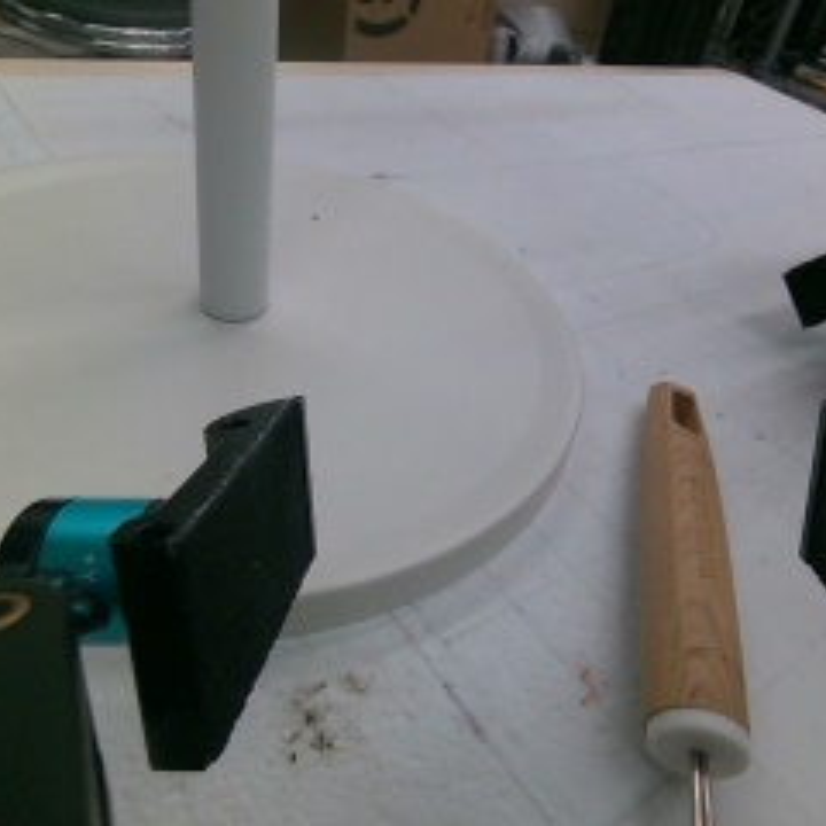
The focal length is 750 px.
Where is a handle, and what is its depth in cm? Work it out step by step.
Pixel: (690, 555)
Edges: (644, 582), (730, 578)
Apparent span = sqrt((730 - 644)**2 + (582 - 578)**2) = 86 px
Real span ~ 1.9 cm
Depth = focal length * real span / apparent span = 750 * 1.9 / 86 = 16.6 cm
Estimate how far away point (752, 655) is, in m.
0.18
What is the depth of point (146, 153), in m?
0.28
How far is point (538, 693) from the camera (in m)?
0.16
